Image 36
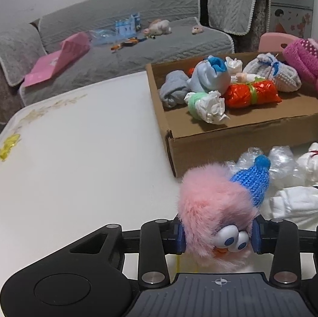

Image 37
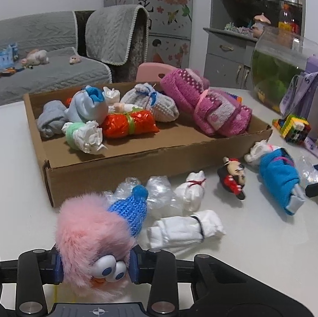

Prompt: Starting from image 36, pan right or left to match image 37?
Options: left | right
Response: right

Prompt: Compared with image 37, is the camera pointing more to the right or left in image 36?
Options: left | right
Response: left

